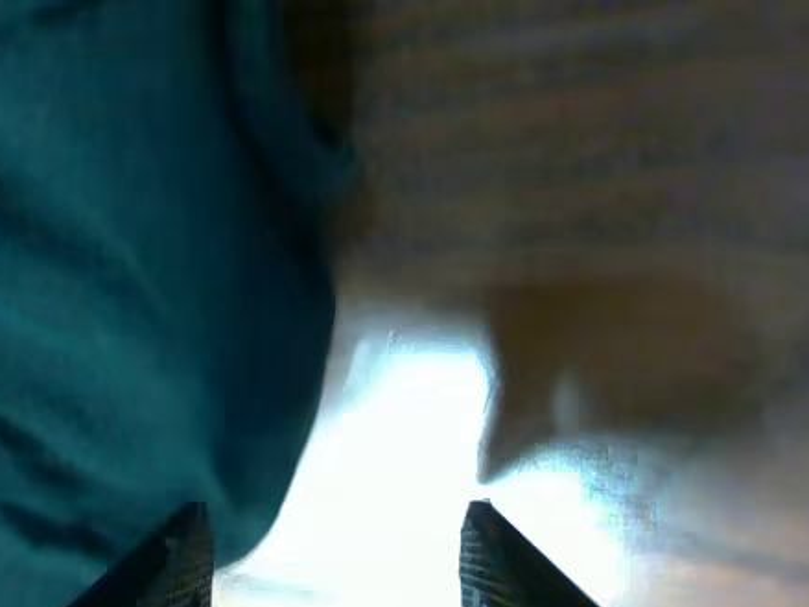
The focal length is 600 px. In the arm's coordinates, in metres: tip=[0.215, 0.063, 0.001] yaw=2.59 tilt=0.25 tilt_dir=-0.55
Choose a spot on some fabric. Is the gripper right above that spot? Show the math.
Fabric: pixel (50, 172)
Spot straight below the gripper: (359, 481)
Gap right in the picture ≈ -0.046 m
Gap up in the picture ≈ 0.055 m
Picture right, in the arm's axes = (cos(yaw), sin(yaw)) = (cos(2.59), sin(2.59)) = (-0.852, 0.524)
Picture up, in the arm's axes = (-sin(yaw), cos(yaw)) = (-0.524, -0.852)
Move = gap right * picture right + gap up * picture up = -0.046 * (-0.852, 0.524) + 0.055 * (-0.524, -0.852) = (0.010, -0.071) m
New position = tip + move = (0.215, 0.063) + (0.010, -0.071) = (0.225, -0.008) m
Length of the move = sqrt(0.010^2 + (-0.071)^2) = 0.072 m
Lined up (within 0.02 m)? 0.072 >= 0.02, so no
